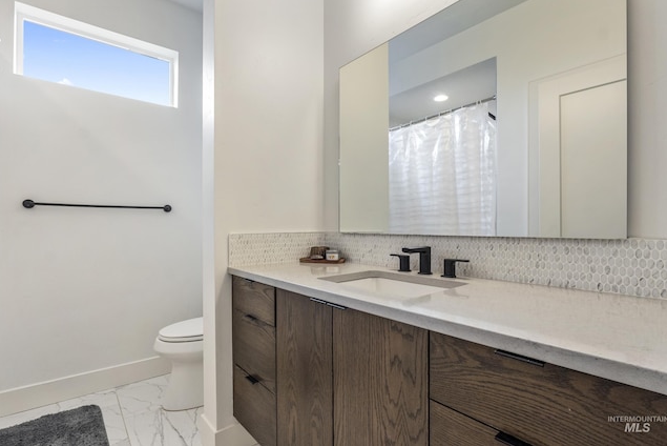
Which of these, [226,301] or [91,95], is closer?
[226,301]

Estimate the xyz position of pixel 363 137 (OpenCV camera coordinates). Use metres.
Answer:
(0.16, -0.45, 1.73)

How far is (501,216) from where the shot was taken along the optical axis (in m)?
1.18

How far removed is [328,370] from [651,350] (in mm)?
760

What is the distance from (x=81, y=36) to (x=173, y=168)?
3.40ft

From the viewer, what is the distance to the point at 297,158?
182 cm

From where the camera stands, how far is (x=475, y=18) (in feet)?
4.12

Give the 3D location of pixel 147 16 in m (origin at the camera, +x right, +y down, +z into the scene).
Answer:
(-1.34, -1.48, 2.37)

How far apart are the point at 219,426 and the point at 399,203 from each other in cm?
134

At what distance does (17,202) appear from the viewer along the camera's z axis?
1.91 metres

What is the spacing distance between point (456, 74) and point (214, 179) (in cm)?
114

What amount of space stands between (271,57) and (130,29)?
1.34 metres

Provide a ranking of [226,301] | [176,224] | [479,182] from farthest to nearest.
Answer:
[176,224] > [226,301] > [479,182]

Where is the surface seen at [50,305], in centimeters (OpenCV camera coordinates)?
(-172, 50, 201)

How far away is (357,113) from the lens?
1.75 meters

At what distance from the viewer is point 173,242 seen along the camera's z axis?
246cm

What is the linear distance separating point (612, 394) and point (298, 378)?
87cm

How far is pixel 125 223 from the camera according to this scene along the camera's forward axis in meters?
2.28

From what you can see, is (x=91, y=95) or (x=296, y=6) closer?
(x=296, y=6)

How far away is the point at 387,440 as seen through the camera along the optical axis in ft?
2.68

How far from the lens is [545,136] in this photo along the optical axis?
3.48 feet

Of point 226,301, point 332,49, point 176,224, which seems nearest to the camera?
point 226,301
